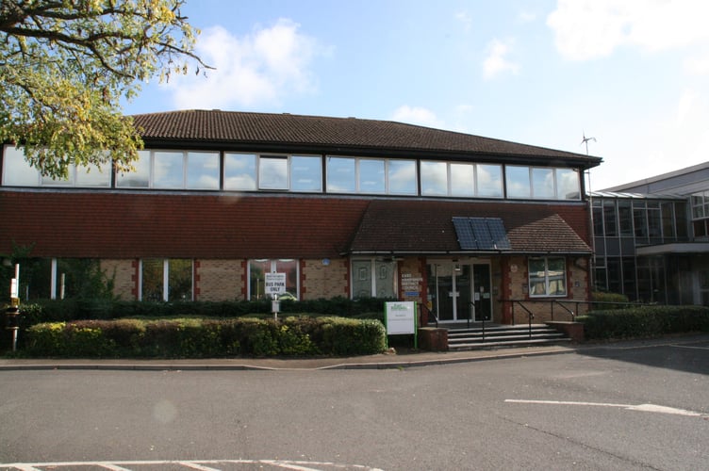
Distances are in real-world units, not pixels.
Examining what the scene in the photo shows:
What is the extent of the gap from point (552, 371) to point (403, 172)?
9.27 m

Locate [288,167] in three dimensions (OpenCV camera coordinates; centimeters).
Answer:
(-211, -221, 1797)

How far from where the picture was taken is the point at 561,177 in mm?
20656

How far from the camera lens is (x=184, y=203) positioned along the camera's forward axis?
17078 mm

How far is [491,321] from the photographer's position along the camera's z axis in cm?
1939

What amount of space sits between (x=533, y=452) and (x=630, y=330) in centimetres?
1310

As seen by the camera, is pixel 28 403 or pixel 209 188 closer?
pixel 28 403

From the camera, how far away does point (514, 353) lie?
14.3m

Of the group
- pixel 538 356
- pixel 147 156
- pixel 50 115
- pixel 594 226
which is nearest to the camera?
pixel 50 115

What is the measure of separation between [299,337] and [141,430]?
6.94 m

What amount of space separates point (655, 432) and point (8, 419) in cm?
795

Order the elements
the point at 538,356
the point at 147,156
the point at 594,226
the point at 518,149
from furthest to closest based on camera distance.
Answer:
the point at 594,226 > the point at 518,149 > the point at 147,156 > the point at 538,356

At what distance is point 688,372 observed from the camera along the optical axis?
434 inches

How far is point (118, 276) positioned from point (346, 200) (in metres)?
7.35

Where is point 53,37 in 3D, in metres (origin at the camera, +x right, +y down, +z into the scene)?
(-5.37, -3.54, 9.92)

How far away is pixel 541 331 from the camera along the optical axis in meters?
17.0

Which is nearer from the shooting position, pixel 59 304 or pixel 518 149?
pixel 59 304

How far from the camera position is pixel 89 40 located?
34.0 feet

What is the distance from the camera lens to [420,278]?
18.3 metres

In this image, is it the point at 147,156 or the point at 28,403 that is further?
the point at 147,156

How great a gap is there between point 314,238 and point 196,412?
10393 millimetres

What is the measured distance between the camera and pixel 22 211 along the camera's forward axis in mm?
16219

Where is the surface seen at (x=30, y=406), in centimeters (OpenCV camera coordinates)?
(-455, 241, 783)
